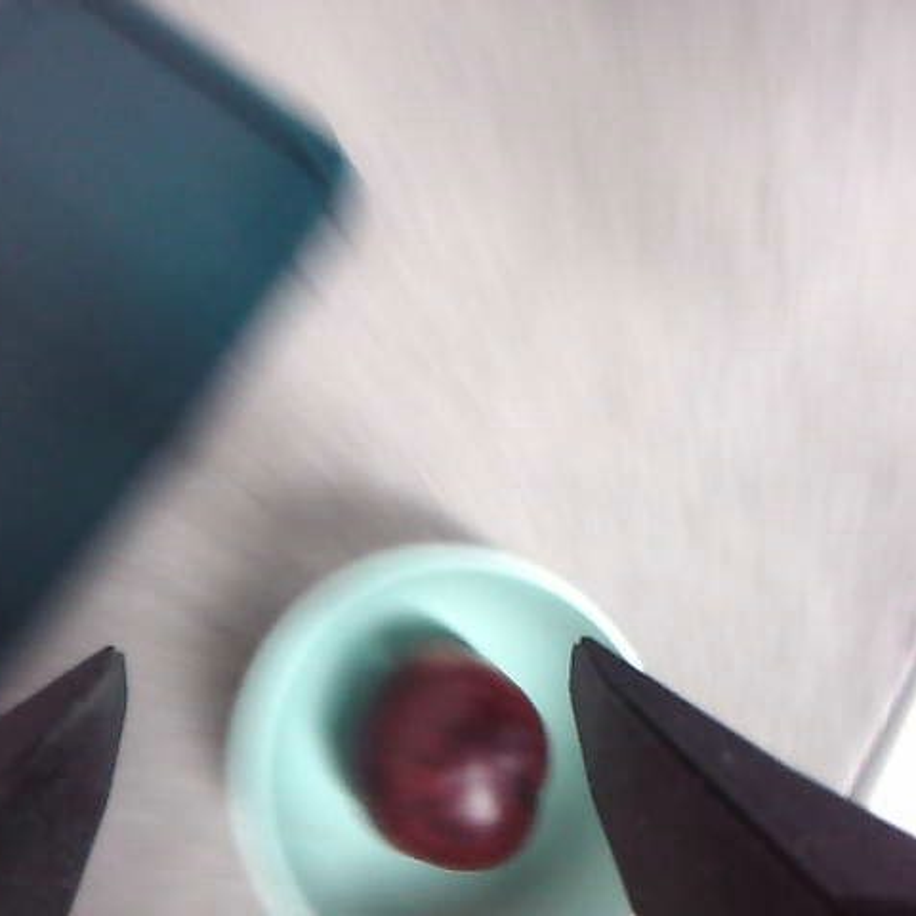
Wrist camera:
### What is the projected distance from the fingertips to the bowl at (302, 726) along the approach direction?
about 13.2 cm

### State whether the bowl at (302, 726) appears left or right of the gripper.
left

